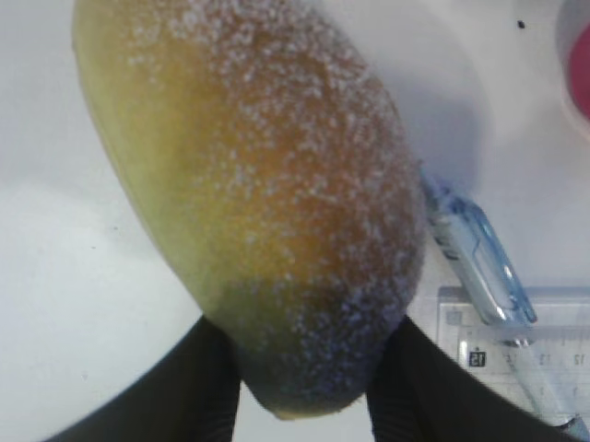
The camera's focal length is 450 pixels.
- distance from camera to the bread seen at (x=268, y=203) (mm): 75
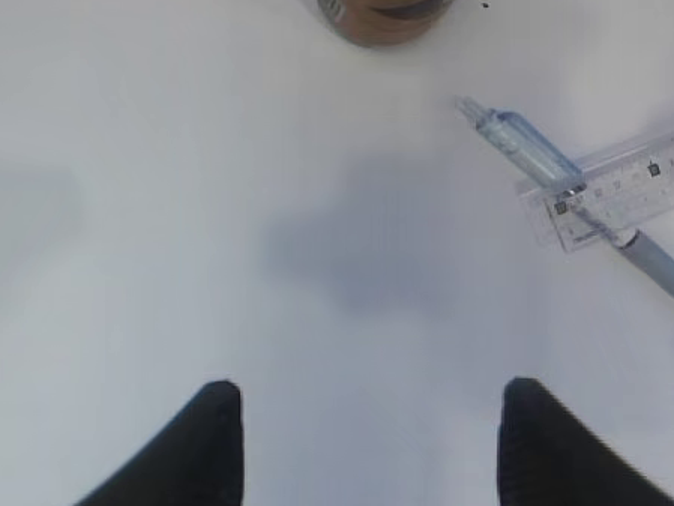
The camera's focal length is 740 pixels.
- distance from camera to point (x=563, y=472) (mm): 89
